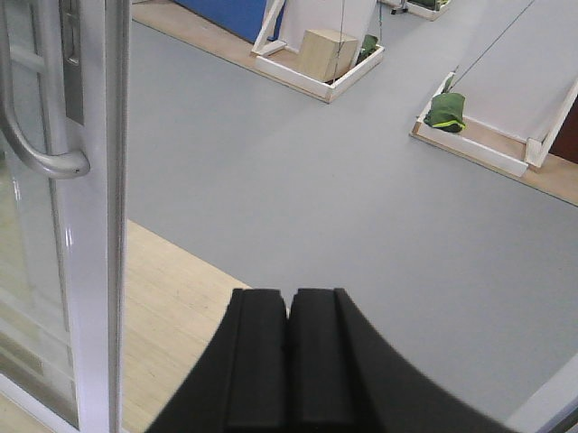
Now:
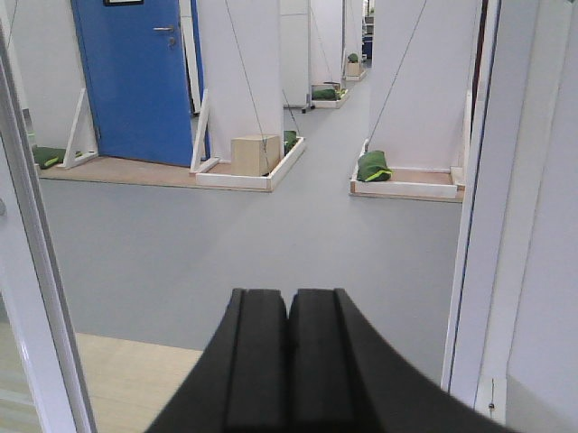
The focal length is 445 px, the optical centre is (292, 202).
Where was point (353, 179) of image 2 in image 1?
[420, 120]
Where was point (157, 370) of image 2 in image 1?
[161, 270]
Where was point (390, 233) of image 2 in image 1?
[437, 195]
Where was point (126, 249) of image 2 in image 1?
[165, 121]
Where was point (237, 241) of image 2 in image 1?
[278, 151]
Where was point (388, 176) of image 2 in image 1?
[459, 129]
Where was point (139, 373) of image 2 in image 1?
[143, 267]
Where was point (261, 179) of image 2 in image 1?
[323, 85]
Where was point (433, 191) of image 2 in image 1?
[499, 162]
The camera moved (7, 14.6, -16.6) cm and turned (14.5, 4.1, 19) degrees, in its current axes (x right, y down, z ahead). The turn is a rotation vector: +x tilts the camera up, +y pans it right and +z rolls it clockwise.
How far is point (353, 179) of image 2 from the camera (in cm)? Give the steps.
Match in image 1: (420, 120)
Lens distortion: small
Without the rotation = (420, 120) rotated by (-14.5, -4.1, -19) degrees = (370, 201)
Shift in y = 201 - 179 = 22 px
Pixels from centre = 201 - 202 = -1 px
Depth = (focal length * move down - pixels from centre * move ahead) / shift = (445 * 14.6 - (-1) * (-16.6)) / 22 = (6497 - 16.6) / 22 = 6480.4 / 22 = 294.6 cm
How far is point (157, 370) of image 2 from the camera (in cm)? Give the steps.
Match in image 1: (161, 270)
Lens distortion: small
Without the rotation = (161, 270) rotated by (-14.5, -4.1, -19) degrees = (165, 444)
Shift in y = 444 - 370 = 74 px
Pixels from centre = 444 - 202 = 242 px
Depth = (focal length * move down - pixels from centre * move ahead) / shift = (445 * 14.6 - 242 * (-16.6)) / 74 = (6497 - (-4017.2)) / 74 = 10514.2 / 74 = 142.1 cm
